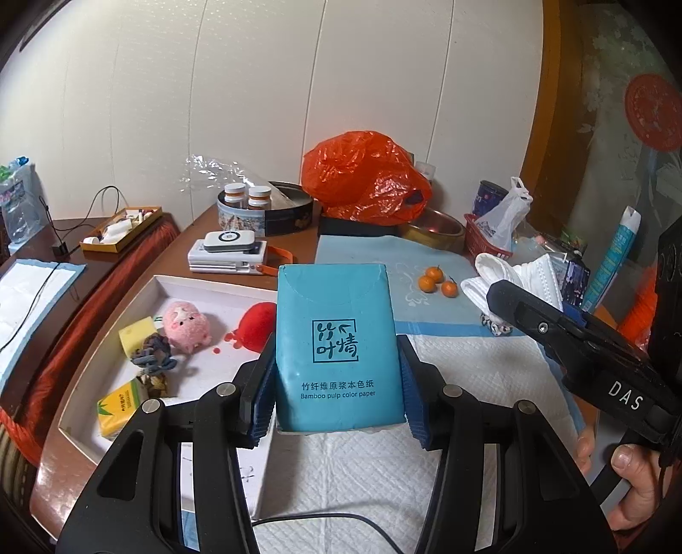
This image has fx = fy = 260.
To fit around the teal tissue pack at (337, 349), the fingers should spread forty-seven millimetres.
Of the pink plush toy at (186, 326) and the red plastic bag at (358, 174), the camera is closer to the pink plush toy.
In the depth comparison of the teal tissue pack at (337, 349) and the metal bowl at (437, 223), the closer one is the teal tissue pack.
